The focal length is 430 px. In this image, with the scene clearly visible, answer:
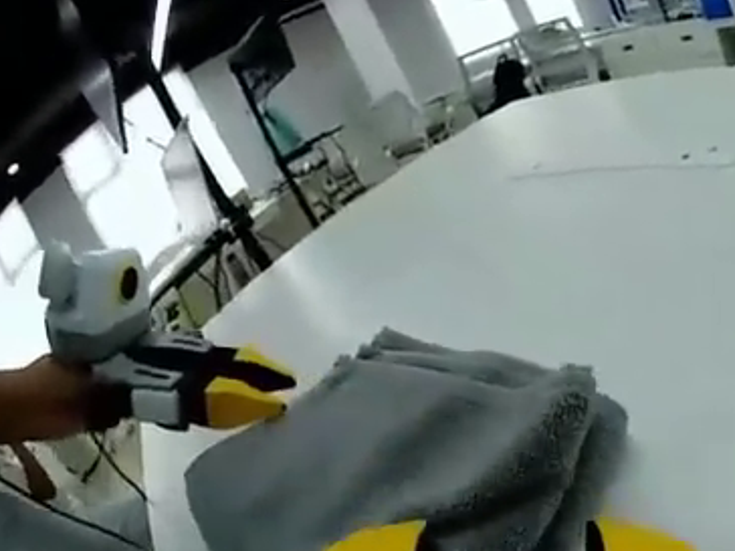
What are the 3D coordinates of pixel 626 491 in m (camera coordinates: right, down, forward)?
(0.099, 0.086, 0.130)

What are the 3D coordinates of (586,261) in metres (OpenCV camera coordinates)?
(0.156, -0.013, 0.280)

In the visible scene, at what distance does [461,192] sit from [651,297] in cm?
39.2

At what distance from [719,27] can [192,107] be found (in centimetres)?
495.0

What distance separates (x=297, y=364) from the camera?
1.329ft

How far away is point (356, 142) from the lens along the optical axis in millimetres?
4866

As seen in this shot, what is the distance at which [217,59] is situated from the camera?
4.534m

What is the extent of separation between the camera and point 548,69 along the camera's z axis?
253.8cm

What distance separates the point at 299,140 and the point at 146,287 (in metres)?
1.817

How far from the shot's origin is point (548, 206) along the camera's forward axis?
1.291 ft

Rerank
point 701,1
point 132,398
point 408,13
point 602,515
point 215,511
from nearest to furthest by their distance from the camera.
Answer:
point 602,515, point 215,511, point 132,398, point 701,1, point 408,13

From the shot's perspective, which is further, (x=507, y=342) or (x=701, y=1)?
(x=701, y=1)

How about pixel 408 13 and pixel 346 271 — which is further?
pixel 408 13

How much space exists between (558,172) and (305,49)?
17.162ft

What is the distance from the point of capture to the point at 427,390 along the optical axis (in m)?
0.183

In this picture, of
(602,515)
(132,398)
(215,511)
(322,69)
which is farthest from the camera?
(322,69)

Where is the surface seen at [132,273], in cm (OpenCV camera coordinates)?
(-17.0, -0.7, 27.2)

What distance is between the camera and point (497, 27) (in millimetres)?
5220

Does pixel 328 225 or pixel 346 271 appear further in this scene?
pixel 328 225

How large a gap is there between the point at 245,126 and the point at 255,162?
470 millimetres

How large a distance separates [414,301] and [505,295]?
0.307ft

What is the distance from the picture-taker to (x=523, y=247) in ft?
1.143

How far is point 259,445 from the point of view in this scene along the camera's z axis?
0.750ft
